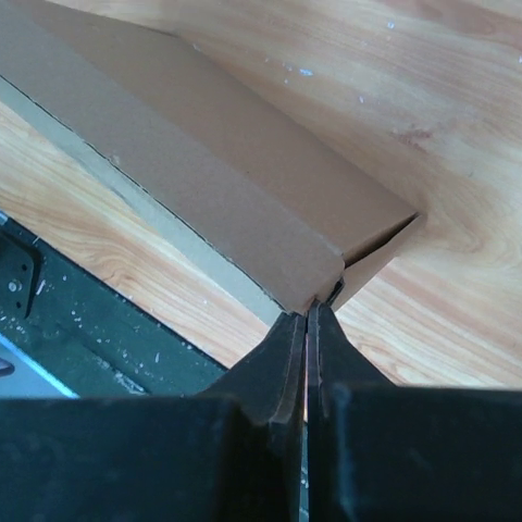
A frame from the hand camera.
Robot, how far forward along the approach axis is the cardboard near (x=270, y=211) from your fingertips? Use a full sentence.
Along the tool axis, the cardboard near (x=270, y=211) sits beyond the tool tip by 0.03m.
